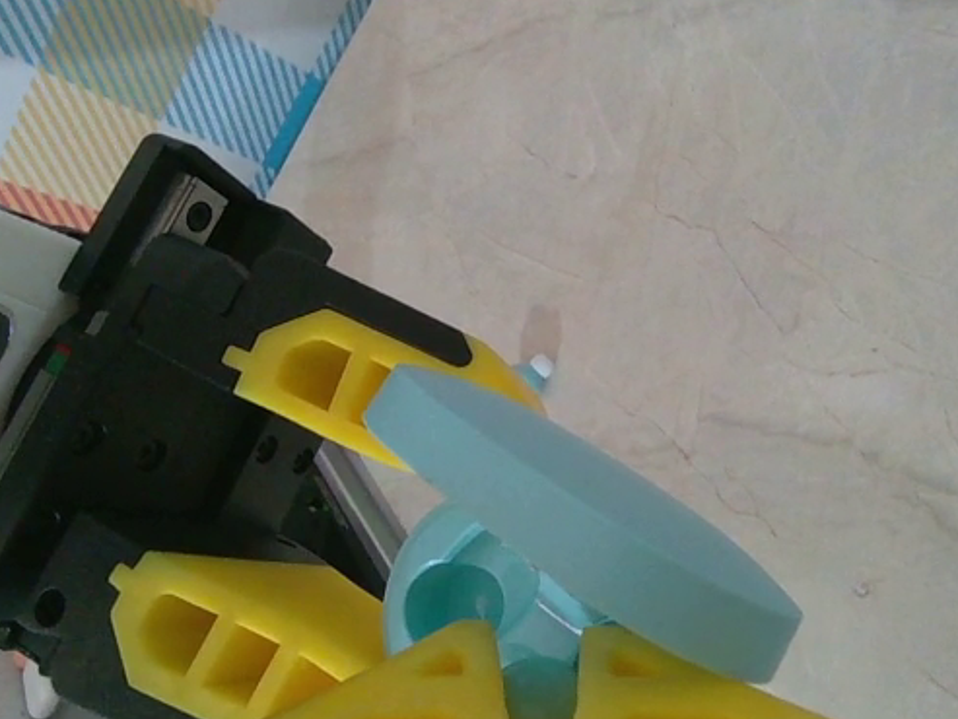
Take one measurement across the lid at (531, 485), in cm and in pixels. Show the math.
True span: about 5.3 cm
Opposite edges: (384, 387), (782, 652)
Span in the image = sqrt((782 - 384)^2 + (652 - 387)^2) = 478 px
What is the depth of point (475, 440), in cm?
8.2
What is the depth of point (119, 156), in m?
0.59
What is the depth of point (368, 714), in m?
0.07
